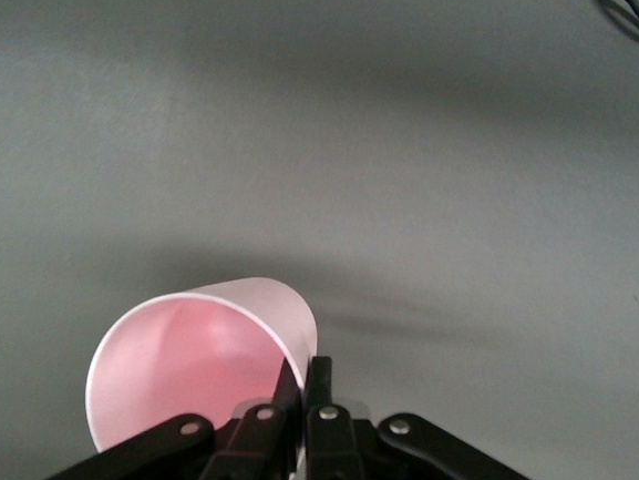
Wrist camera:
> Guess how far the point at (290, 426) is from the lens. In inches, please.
5.1 inches
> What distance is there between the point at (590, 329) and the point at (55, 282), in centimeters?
38.5 centimeters
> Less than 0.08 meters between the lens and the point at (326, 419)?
Nope
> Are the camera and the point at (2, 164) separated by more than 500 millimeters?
Nope
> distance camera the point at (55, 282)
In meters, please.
0.321 meters
